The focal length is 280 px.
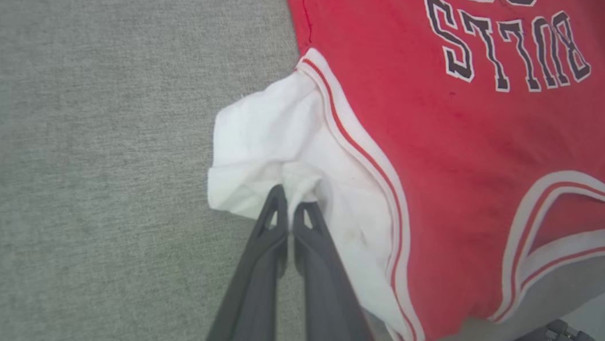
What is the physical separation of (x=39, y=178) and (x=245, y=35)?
0.124m

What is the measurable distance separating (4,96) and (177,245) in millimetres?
108

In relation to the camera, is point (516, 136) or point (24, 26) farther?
point (516, 136)

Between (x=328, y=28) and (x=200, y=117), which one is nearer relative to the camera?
(x=200, y=117)

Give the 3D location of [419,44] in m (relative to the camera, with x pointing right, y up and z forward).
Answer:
(0.077, 0.083, 0.184)

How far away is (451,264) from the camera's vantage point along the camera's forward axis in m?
0.154

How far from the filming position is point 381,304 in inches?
5.47

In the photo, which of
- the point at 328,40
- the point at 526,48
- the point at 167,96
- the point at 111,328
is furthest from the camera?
the point at 526,48

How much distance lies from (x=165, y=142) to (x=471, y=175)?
174mm

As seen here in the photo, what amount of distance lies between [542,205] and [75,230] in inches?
10.22

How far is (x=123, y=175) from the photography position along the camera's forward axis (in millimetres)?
130

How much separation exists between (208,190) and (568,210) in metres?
0.232

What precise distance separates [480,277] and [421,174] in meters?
0.067

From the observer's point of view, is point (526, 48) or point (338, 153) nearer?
point (338, 153)

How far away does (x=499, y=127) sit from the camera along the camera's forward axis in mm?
185

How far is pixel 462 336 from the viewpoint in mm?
163

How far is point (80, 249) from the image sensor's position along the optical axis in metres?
0.121

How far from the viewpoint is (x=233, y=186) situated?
4.84 inches

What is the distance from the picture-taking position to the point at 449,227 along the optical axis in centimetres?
15.9

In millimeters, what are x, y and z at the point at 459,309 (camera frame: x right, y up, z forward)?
(86, -76, 150)

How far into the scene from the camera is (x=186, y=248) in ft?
0.430

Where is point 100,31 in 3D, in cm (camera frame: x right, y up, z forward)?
(-10.6, 7.3, 14.3)

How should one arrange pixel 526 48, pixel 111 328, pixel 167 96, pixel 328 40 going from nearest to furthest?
pixel 111 328 < pixel 167 96 < pixel 328 40 < pixel 526 48
